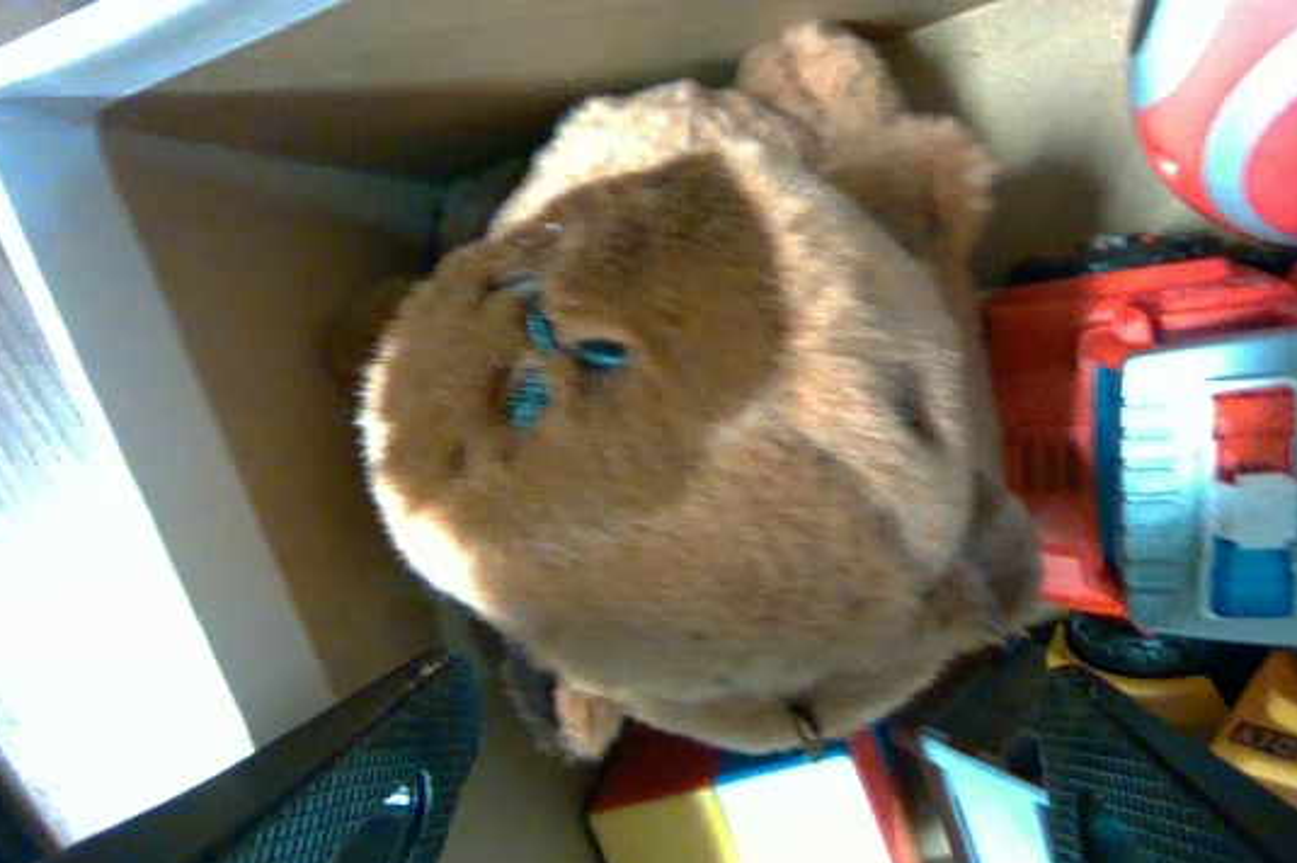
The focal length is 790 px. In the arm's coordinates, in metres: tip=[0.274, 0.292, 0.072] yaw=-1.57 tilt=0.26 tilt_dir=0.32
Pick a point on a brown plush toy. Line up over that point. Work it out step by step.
Brown plush toy: at (680, 423)
Where the gripper would land: (750, 721)
Offset right in the image ≈ -0.005 m
Offset up in the image ≈ 0.038 m
Image right, in the arm's axes = (cos(yaw), sin(yaw)) = (cos(-1.57), sin(-1.57)) = (0.001, -1.000)
Image up, in the arm's axes = (-sin(yaw), cos(yaw)) = (1.000, 0.001)
Move = offset right × image right + offset up × image up = -0.005 × (0.001, -1.000) + 0.038 × (1.000, 0.001) = (0.038, 0.005) m
Target = tip + move = (0.274, 0.292) + (0.038, 0.005) = (0.312, 0.297) m
Length of the move = √(0.038² + 0.005²) = 0.038 m
Lined up before moving (within 0.02 m)? 0.038 ≥ 0.02, so no
